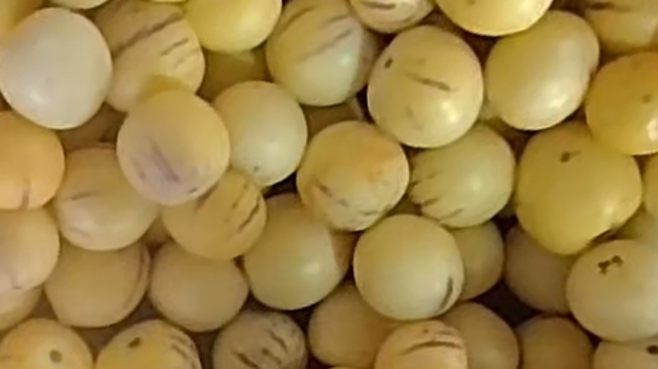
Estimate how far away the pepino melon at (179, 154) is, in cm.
44.5
